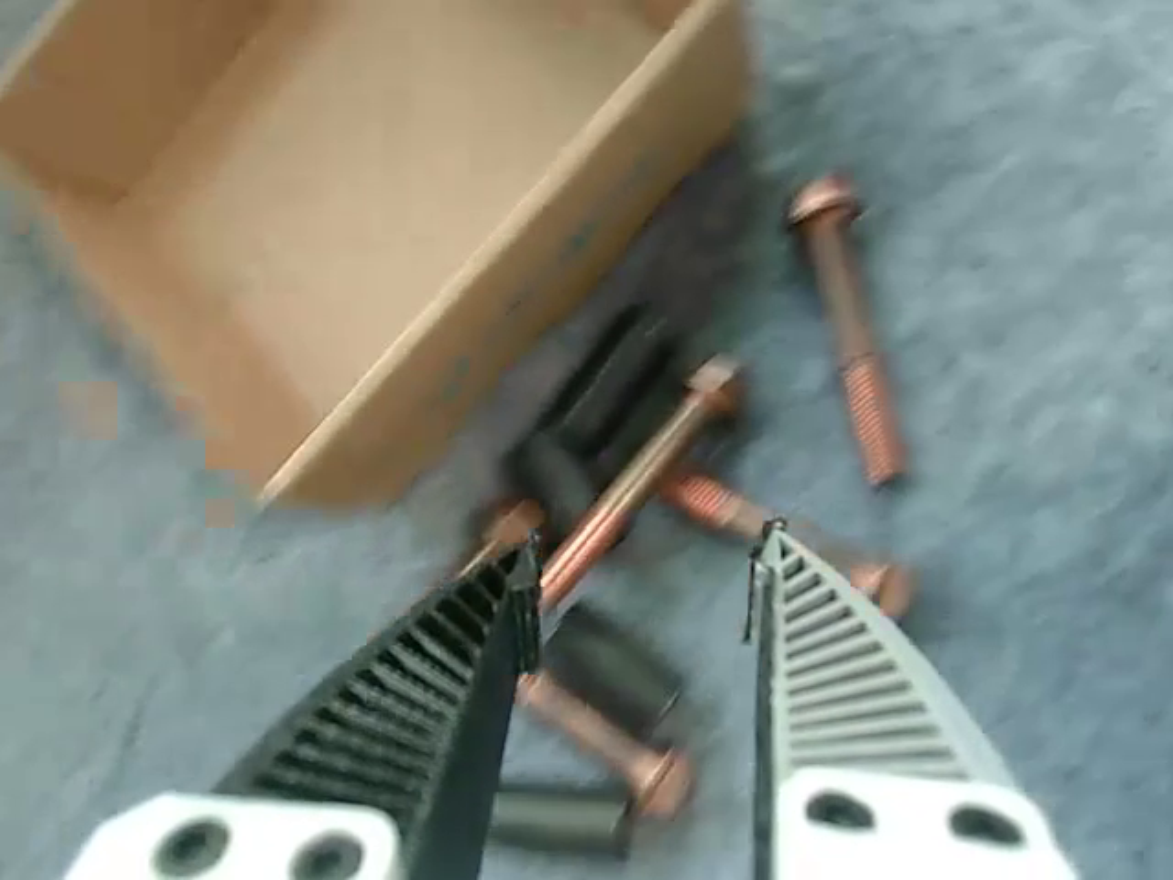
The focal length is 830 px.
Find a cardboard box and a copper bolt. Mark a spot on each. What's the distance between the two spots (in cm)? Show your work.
Cardboard box: pixel (336, 206), depth ≈ 26.0 cm
Copper bolt: pixel (825, 206), depth ≈ 20.7 cm
Offset in the image plane ≈ 13.9 cm
Depth offset = 26.0 - 20.7 = 5.3 cm
Straight-line distance = √(offset in the image plane² + depth offset²) = √(13.9² + 5.3²) = 14.9 cm
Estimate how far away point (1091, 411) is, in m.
0.195
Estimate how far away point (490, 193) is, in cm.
24.5
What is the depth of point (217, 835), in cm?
7.4
